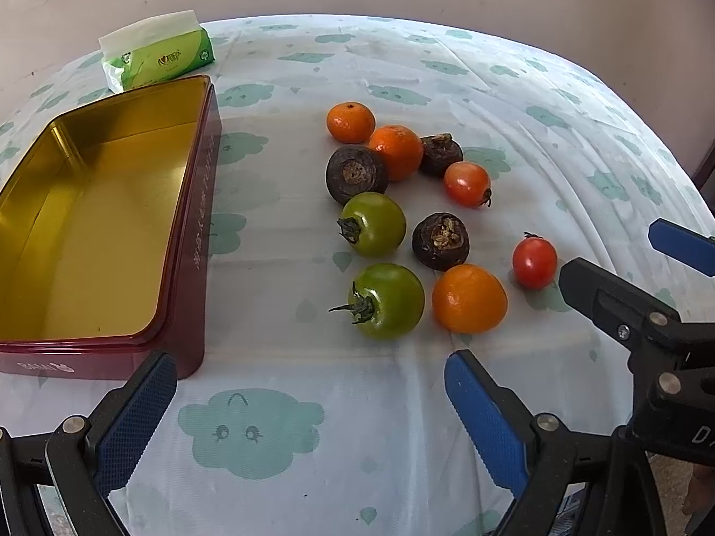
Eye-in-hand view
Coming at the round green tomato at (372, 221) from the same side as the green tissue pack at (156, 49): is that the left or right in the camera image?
left
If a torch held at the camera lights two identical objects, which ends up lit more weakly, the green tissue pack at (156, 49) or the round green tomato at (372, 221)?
the green tissue pack
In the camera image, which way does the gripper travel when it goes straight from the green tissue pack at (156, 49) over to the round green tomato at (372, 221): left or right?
right
